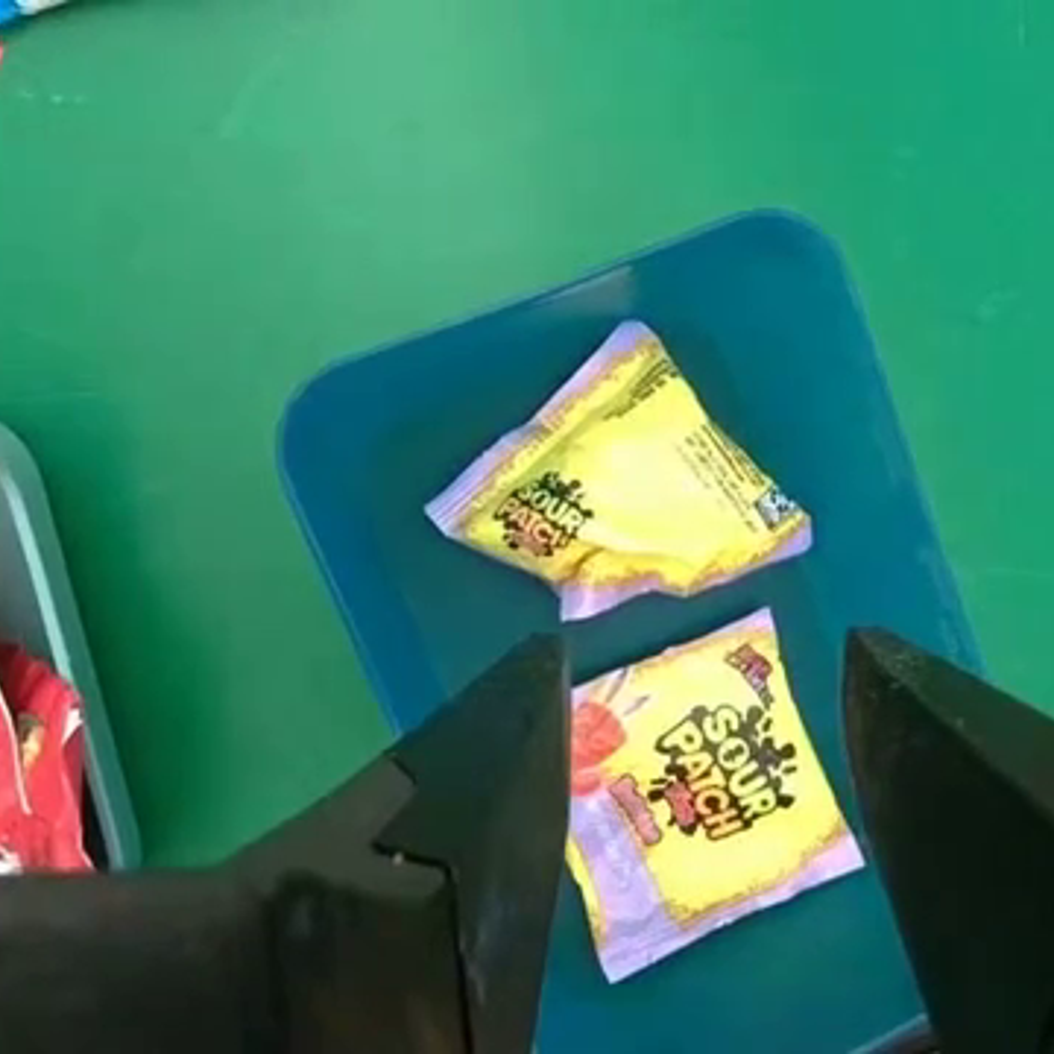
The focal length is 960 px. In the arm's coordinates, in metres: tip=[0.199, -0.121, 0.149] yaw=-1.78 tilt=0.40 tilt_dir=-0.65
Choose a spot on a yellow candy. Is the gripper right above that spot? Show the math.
Yellow candy: pixel (616, 499)
Spot straight below the gripper: (552, 598)
Error right in the image ≈ 0.013 m
Error up in the image ≈ 0.024 m
Image right, in the arm's axes = (cos(yaw), sin(yaw)) = (cos(-1.78), sin(-1.78)) = (-0.208, -0.978)
Image up, in the arm's axes = (-sin(yaw), cos(yaw)) = (0.978, -0.208)
Move = error right * image right + error up * image up = 0.013 * (-0.208, -0.978) + 0.024 * (0.978, -0.208) = (0.021, -0.018) m
Goal = tip + move = (0.199, -0.121) + (0.021, -0.018) = (0.220, -0.139) m
Length of the move = sqrt(0.021^2 + (-0.018)^2) = 0.028 m
Lined up (within 0.02 m)? 0.028 >= 0.02, so no
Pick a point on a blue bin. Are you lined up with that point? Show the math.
Blue bin: pixel (791, 982)
Spot straight below the gripper: (552, 598)
Error right in the image ≈ 0.074 m
Error up in the image ≈ -0.115 m
Image right, in the arm's axes = (cos(yaw), sin(yaw)) = (cos(-1.78), sin(-1.78)) = (-0.208, -0.978)
Image up, in the arm's axes = (-sin(yaw), cos(yaw)) = (0.978, -0.208)
Move = error right * image right + error up * image up = 0.074 * (-0.208, -0.978) + (-0.115) * (0.978, -0.208) = (-0.128, -0.048) m
Goal = tip + move = (0.199, -0.121) + (-0.128, -0.048) = (0.071, -0.169) m
Length of the move = sqrt((-0.128)^2 + (-0.048)^2) = 0.137 m
Lined up (within 0.02 m)? 0.137 >= 0.02, so no
